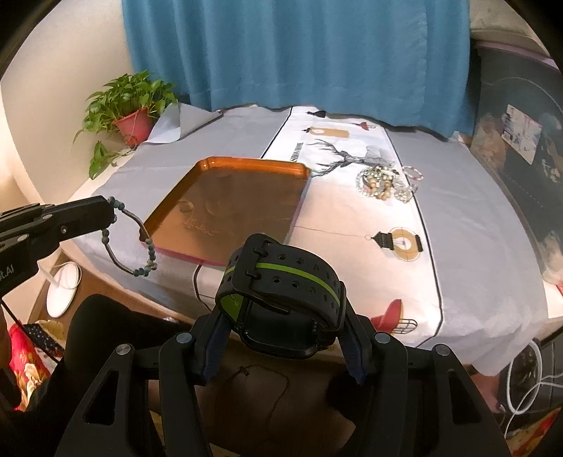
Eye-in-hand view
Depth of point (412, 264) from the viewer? 257 mm
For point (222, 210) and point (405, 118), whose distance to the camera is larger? Point (405, 118)
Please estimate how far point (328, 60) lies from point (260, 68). 240 mm
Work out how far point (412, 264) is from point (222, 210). 305 mm
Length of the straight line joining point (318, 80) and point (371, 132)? 248 mm
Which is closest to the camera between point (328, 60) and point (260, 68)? Point (328, 60)
